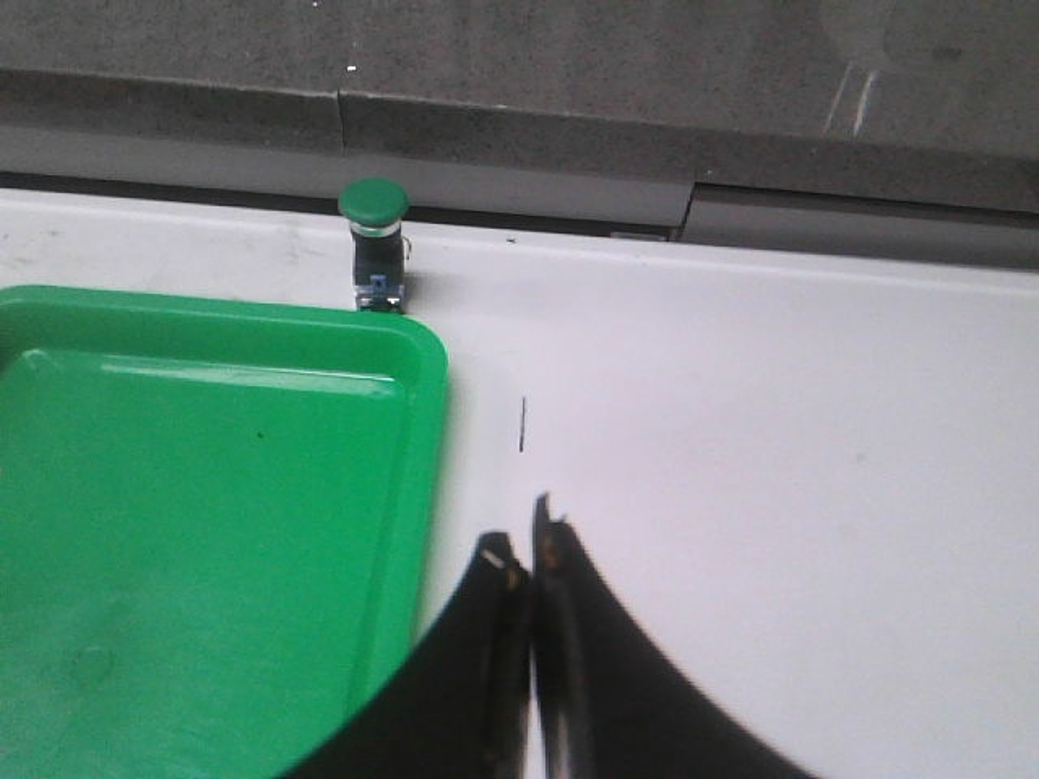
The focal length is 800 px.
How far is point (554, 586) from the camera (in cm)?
9.3
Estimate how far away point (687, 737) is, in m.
0.065
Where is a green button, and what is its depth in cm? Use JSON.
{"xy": [374, 202], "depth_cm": 44.3}
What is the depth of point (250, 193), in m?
0.559
